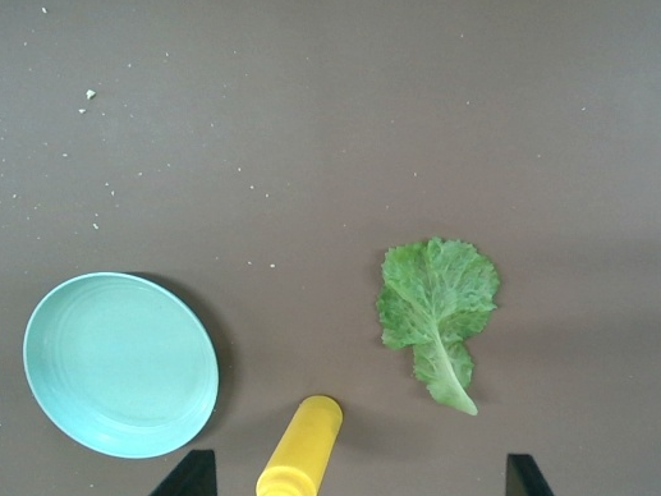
Which of right or left would make the claim 'the lettuce leaf isn't on the gripper's ___' a lie, judging by the camera view? -> right
During a left-to-right gripper sweep in the camera's view, is the lettuce leaf reached before or after the gripper's present spot? -> after
In standard image coordinates, where y grows downward, which of the lettuce leaf or the yellow squeeze bottle seen at x=288, y=483 has the larger y value? -> the yellow squeeze bottle
If you crop this photo from the bottom edge upward, is the yellow squeeze bottle seen at x=288, y=483 the last of the two to be cut away, compared with the lettuce leaf? -> no
